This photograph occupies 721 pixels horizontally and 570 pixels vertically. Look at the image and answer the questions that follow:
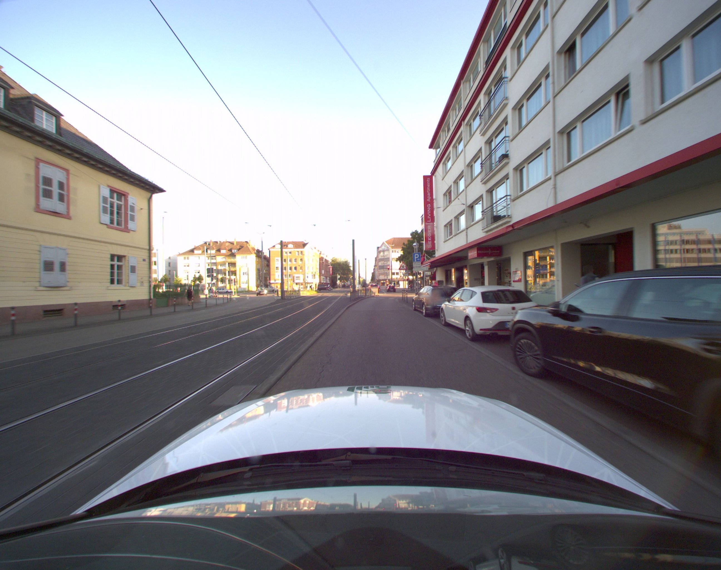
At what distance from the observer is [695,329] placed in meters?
2.13

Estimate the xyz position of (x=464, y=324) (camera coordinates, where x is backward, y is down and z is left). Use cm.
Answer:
(-770, 115, -282)

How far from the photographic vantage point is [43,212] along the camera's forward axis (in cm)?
1341

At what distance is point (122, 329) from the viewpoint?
10.7 m

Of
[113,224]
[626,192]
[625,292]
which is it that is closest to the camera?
[625,292]

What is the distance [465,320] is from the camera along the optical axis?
25.0ft

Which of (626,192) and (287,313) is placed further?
(287,313)

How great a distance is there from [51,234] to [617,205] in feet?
77.2

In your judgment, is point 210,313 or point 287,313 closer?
point 287,313

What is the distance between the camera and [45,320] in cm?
1318

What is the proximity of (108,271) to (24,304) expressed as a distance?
14.6ft

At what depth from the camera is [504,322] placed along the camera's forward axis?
6.52 meters

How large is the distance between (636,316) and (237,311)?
58.8ft

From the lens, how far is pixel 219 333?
8.53 metres

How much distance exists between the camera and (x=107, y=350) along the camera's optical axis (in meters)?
6.50

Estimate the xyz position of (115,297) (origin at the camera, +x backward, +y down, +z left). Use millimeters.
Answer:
(-17169, 910, 15900)

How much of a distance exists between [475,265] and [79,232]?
23.9 meters

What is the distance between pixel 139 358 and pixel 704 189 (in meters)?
12.1

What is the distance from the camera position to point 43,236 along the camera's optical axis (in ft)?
44.1

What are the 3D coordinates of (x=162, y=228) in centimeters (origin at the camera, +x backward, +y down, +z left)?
(-2404, -479, 1812)

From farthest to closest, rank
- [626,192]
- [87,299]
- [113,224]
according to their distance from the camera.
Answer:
[113,224] > [87,299] > [626,192]

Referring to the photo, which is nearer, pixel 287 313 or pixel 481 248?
pixel 481 248

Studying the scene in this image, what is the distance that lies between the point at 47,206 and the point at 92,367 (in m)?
14.9
